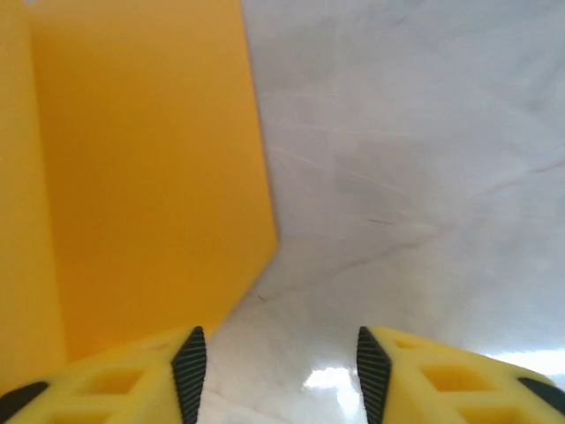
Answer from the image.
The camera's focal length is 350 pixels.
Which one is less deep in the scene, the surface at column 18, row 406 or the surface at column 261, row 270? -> The surface at column 18, row 406.
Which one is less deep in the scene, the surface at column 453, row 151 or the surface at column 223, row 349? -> The surface at column 453, row 151.
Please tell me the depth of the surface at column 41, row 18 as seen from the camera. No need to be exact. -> 11 cm.
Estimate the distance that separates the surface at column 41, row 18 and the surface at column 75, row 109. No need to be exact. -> 3 cm.
